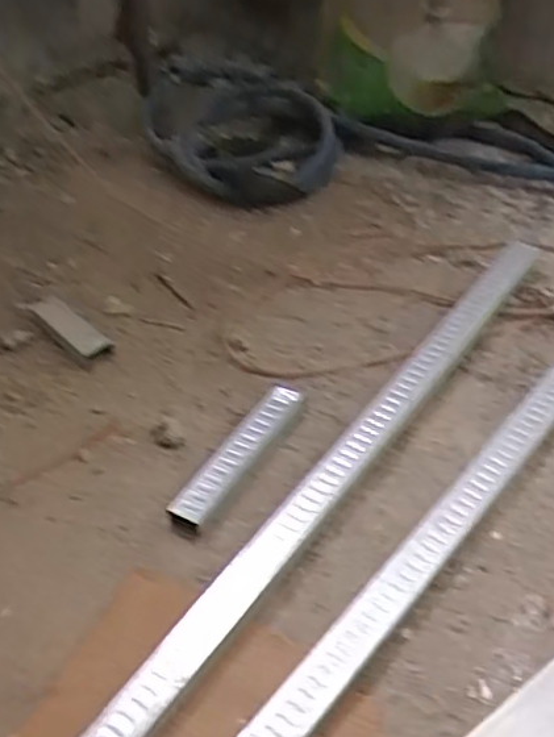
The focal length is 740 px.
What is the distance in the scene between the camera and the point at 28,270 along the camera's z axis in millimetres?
922

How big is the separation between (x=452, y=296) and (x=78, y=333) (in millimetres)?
441

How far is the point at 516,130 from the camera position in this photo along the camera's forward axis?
1.133m

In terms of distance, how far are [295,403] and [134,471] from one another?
0.573ft

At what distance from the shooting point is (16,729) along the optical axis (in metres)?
0.537

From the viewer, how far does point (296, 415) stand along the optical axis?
0.753m

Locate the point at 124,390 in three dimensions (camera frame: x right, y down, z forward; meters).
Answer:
(-0.163, 0.023, 0.782)

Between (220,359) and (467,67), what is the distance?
0.721m

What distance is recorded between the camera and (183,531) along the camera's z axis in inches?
25.53

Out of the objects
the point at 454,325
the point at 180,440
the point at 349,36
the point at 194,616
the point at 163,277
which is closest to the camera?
the point at 194,616

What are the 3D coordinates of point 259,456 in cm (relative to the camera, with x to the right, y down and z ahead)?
(-1.7, 8.4, 70.4)

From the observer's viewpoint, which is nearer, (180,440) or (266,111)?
(180,440)

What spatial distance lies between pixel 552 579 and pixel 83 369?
0.506 meters

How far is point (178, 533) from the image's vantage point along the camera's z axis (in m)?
0.655

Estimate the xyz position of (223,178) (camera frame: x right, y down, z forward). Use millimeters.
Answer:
(-74, -259, 1008)

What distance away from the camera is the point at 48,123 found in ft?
3.807

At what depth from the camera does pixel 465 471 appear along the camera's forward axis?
68.2 centimetres

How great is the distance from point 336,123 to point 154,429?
0.598 metres

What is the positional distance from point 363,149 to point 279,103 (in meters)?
0.155

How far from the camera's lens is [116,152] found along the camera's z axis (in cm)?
109.9

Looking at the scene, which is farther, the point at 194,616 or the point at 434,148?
the point at 434,148

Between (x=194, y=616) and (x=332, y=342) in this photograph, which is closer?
(x=194, y=616)

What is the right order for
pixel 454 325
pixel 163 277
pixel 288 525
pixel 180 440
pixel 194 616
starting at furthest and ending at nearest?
pixel 163 277 > pixel 454 325 > pixel 180 440 > pixel 288 525 > pixel 194 616
